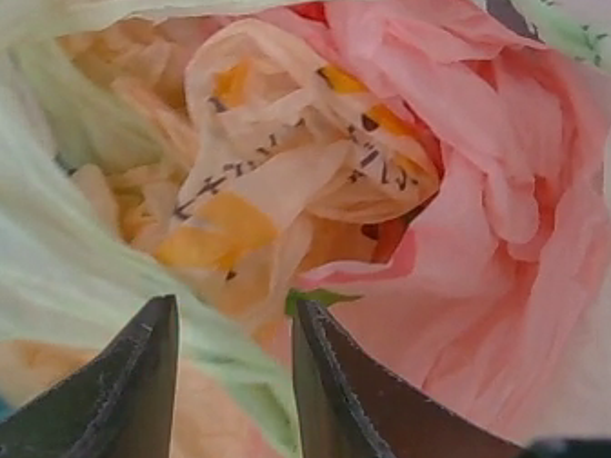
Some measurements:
Find the distance between the spot at (97,15) and the camera.
Options: 0.051 m | 0.216 m | 0.133 m | 0.082 m
-> 0.216 m
distance from camera to the spot at (293,204)?
Options: 0.132 m | 0.212 m | 0.082 m | 0.051 m
-> 0.212 m
Estimate the distance from the camera to the spot at (291,88).
Options: 0.220 m | 0.385 m | 0.126 m
-> 0.220 m
camera to the spot at (37,438) distance pls
Options: 0.167 m | 0.077 m
-> 0.077 m
Between the spot at (15,391) and the spot at (110,386), which is further from where the shot was taken?
Options: the spot at (110,386) | the spot at (15,391)
-> the spot at (15,391)
Determine the distance from the spot at (37,438) to the spot at (293,204).
Options: 0.141 m | 0.235 m
-> 0.141 m
how about the spot at (391,420), is it farther than 0.061 m from the camera
Options: Yes | No
-> Yes
